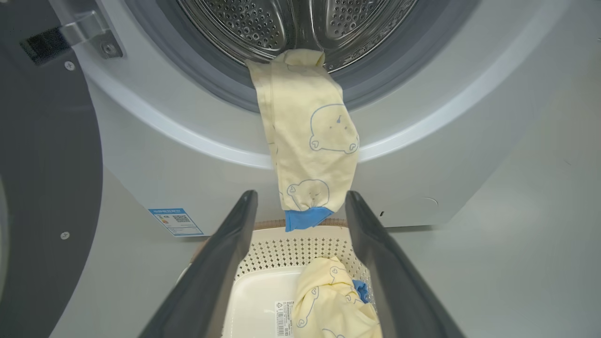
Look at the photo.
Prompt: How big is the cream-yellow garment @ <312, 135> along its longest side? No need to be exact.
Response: close to 21 cm

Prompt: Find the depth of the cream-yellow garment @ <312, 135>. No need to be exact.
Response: Close to 26 cm.

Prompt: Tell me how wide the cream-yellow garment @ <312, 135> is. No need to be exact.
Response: About 10 cm across.

